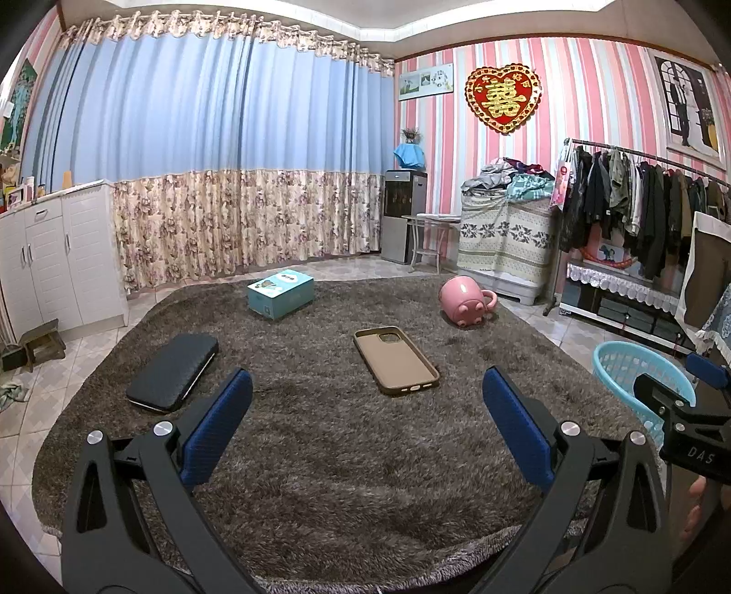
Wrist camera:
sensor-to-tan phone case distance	36.6 cm.
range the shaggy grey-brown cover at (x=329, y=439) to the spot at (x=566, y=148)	234.3 cm.
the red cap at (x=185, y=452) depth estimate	Not in the image.
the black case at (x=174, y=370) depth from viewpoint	28.3 cm.
